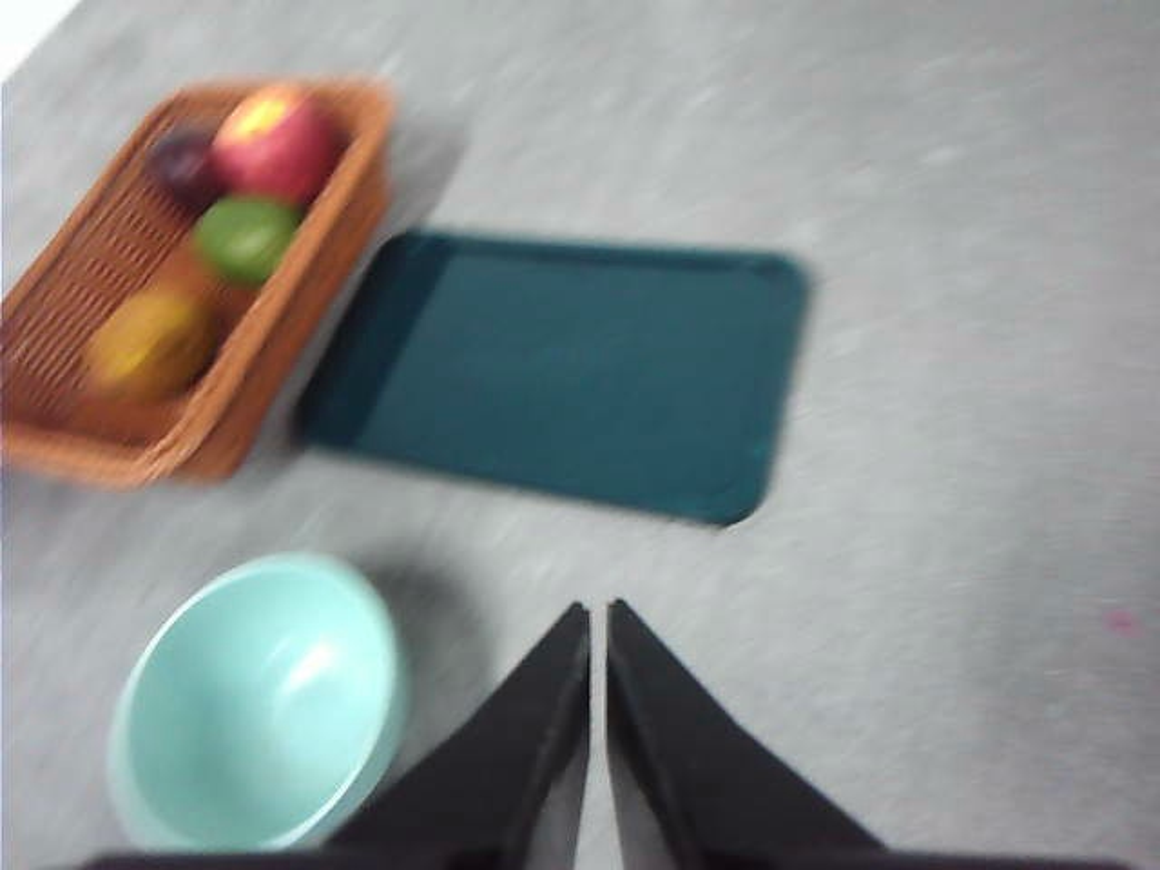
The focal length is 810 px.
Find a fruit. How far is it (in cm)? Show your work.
Position in the image: (243, 234)
Edges: (222, 276), (260, 198)
Span in pixels = √((260 - 222)² + (276 - 198)²) = 87 px
True span ≈ 5.1 cm
Depth = focal length · true span / span in pixels = 810 · 5.1 / 87 = 47.5 cm
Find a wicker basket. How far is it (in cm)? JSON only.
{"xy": [122, 240], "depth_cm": 54.7}
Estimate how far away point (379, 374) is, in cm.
46.9
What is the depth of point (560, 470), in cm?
40.6
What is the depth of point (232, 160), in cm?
49.6
